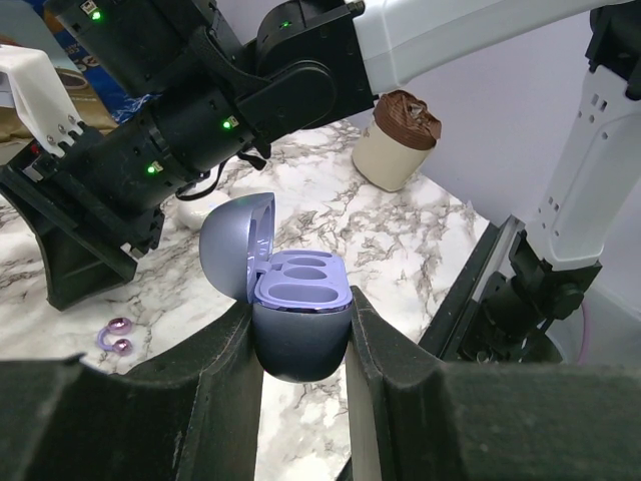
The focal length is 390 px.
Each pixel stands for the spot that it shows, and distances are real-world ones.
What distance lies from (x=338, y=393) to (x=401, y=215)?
0.602 m

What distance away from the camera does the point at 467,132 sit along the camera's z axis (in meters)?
0.721

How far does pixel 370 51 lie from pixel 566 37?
0.541 meters

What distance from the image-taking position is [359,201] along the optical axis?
60.1cm

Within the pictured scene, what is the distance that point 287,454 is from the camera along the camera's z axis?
0.243ft

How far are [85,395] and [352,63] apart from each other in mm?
224

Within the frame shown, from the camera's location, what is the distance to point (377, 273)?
50.5cm

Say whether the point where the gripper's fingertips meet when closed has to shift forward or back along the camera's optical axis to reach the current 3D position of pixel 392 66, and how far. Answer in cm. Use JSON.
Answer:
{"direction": "forward", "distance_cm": 7.8}

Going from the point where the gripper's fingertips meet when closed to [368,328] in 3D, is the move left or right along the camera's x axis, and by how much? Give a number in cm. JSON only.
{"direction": "right", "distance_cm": 1.8}

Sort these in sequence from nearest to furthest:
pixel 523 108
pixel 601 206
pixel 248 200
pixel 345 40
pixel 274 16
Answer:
pixel 248 200, pixel 345 40, pixel 274 16, pixel 601 206, pixel 523 108

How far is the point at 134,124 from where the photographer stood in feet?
0.808

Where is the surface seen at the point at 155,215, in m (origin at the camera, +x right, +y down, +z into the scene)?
(-0.131, -0.023, 0.307)

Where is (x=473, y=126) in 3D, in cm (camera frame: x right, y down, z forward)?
(27.3, -21.6, 71.1)

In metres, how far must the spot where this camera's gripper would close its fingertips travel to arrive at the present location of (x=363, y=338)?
0.060

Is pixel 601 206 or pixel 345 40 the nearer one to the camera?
pixel 345 40

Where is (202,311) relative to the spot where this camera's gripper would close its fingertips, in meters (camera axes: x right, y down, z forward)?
(-0.108, 0.044, 0.222)

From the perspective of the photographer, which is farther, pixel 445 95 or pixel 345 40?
pixel 445 95

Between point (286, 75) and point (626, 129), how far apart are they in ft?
0.877

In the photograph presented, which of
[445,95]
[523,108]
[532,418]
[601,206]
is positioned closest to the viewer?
[532,418]

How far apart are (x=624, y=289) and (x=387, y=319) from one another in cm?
51.1

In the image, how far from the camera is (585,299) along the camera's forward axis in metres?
0.655

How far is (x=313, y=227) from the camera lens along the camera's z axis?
0.517m

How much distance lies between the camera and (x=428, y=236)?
0.607 meters

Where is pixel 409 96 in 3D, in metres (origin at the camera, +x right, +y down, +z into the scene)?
(0.132, -0.228, 0.600)

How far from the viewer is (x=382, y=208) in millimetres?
613

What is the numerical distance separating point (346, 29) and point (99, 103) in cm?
34.1
